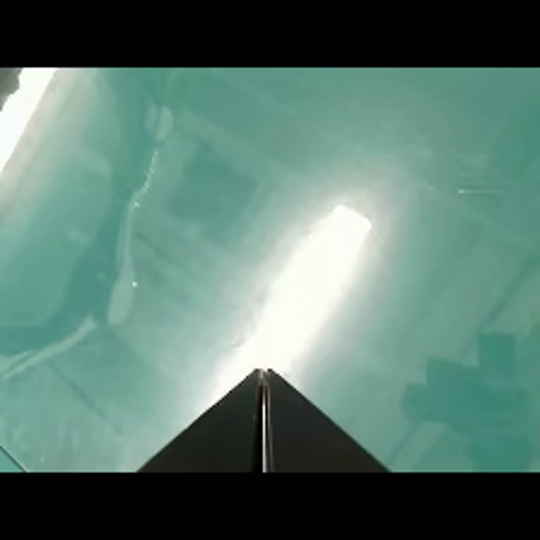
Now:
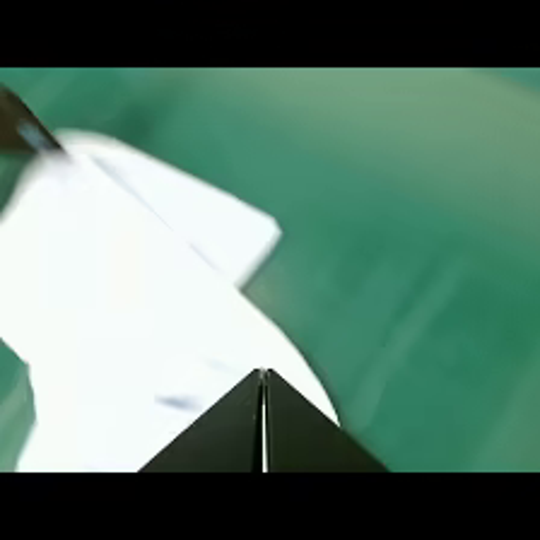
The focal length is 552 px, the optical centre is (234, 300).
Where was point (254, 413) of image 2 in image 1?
on the gripper
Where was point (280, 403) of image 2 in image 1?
on the gripper
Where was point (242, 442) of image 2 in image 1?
on the gripper
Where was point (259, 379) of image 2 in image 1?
on the gripper
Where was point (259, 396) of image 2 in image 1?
on the gripper
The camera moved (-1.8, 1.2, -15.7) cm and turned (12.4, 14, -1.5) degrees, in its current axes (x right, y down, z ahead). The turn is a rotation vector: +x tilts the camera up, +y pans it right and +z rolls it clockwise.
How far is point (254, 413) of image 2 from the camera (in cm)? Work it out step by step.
Same point in image 1: it moves with the camera, so can't triangulate
Depth by eye ≈ 13.5 cm
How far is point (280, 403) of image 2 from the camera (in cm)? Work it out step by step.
Same point in image 1: it moves with the camera, so can't triangulate
Depth by eye ≈ 13.8 cm
